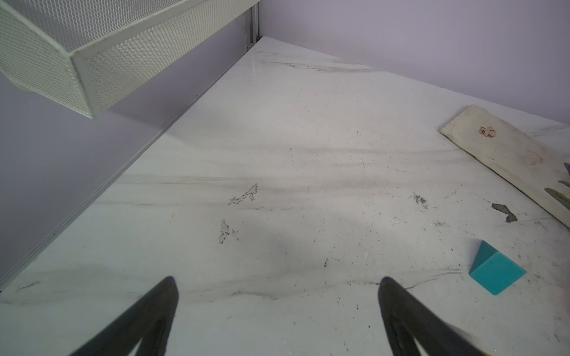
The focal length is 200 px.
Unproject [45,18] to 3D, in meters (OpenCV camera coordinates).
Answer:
(-0.218, -0.137, 0.186)

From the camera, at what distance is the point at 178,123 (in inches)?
13.75

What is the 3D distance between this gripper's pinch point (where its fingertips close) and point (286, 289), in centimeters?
14.5

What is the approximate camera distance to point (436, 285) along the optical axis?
233mm

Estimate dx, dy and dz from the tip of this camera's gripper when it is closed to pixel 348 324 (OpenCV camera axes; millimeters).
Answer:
(73, 94, 114)

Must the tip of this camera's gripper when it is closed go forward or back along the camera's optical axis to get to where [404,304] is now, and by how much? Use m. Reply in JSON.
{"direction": "back", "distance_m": 0.018}

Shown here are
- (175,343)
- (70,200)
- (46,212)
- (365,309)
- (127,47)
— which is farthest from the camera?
(70,200)

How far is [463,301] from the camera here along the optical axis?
225 millimetres

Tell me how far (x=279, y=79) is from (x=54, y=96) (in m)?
0.354

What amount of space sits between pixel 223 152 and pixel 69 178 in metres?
0.202

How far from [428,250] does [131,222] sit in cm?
37.7

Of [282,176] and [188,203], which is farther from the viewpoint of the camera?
[282,176]

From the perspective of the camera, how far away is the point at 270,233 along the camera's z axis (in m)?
0.255

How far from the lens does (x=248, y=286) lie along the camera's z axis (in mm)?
222

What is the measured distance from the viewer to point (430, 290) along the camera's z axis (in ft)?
0.752

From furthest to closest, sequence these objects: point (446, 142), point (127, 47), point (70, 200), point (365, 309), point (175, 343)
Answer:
point (446, 142) > point (70, 200) > point (365, 309) > point (175, 343) > point (127, 47)

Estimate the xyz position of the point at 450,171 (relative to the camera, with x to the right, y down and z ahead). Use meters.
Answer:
(0.275, -0.007, 0.324)

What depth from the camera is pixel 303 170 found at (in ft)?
1.016

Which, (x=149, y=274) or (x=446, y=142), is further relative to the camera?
(x=446, y=142)

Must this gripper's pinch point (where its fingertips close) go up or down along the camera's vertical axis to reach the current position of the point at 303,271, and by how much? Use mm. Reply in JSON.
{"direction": "down", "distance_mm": 54}

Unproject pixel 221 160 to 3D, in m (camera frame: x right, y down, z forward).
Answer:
(-0.091, -0.021, 0.311)

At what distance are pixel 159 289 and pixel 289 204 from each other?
20.3 centimetres

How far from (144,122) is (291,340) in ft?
1.218

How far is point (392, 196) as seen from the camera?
0.961 ft

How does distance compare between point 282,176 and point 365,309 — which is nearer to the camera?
point 365,309

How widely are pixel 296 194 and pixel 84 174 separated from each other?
0.300 metres

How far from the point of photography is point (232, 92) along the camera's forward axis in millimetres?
401
